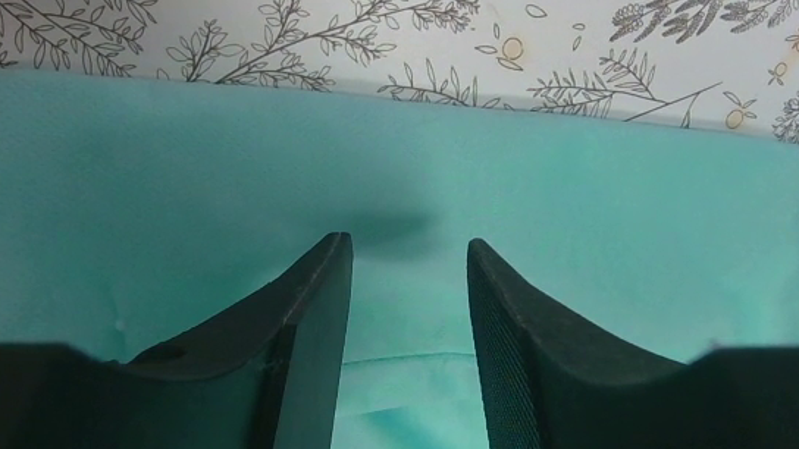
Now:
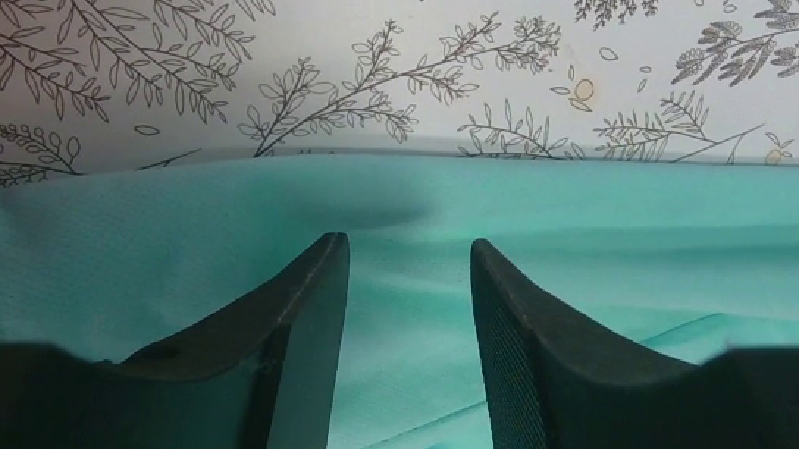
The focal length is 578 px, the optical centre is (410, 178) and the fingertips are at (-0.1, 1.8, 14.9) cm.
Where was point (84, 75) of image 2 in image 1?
out of view
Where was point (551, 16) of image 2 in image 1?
out of view
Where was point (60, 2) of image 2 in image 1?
out of view
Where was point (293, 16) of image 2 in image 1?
out of view
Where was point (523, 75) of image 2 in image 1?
[444, 34]
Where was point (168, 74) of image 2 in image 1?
[73, 38]
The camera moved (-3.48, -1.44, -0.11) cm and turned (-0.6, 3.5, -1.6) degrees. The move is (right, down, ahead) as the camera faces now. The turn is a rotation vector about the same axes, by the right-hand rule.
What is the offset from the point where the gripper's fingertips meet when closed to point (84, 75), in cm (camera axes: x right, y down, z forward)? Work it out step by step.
Same point in image 1: out of view, so can't triangulate
Depth ≈ 13.6 cm
Right of the camera ≈ -7.8 cm
Down from the camera ≈ -2.5 cm
From the fingertips = (right, down, depth) - fingertips = (-7.8, -2.5, 13.6) - (-0.1, 1.8, 14.9) = (-7.7, -4.3, -1.3) cm
Between the fingers? no
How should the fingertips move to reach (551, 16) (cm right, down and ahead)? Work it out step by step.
Same point in image 1: out of view, so can't triangulate
Depth ≈ 17.8 cm
Right of the camera = (x - centre x) * depth / focal length = (551 - 410) * 17.8 / 578 = 4.3 cm
Down from the camera = (y - centre y) * depth / focal length = (16 - 178) * 17.8 / 578 = -5.0 cm
From the fingertips = (right, down, depth) - fingertips = (4.3, -5.0, 17.8) - (-0.1, 1.8, 14.9) = (4.4, -6.8, 2.9) cm
Between the fingers? no
